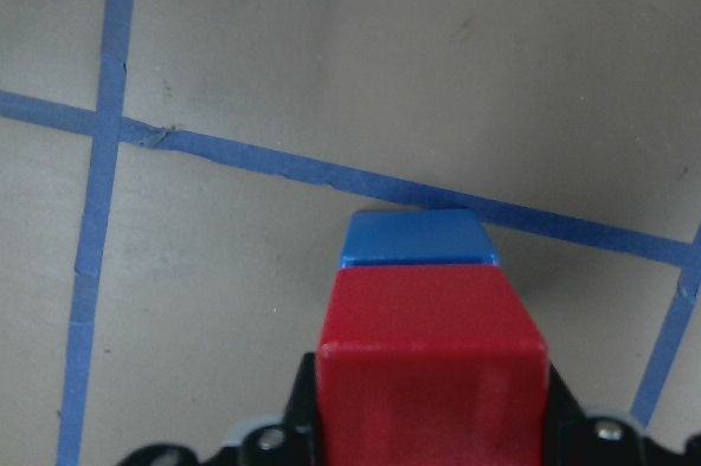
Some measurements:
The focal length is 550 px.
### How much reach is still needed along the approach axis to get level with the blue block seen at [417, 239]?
The blue block seen at [417, 239]: 0.9 in.

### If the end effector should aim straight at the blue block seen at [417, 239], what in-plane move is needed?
Needs 0.0 in left and 1.4 in up to point at the blue block seen at [417, 239].

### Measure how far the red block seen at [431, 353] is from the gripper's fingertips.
Something like 1.6 in.

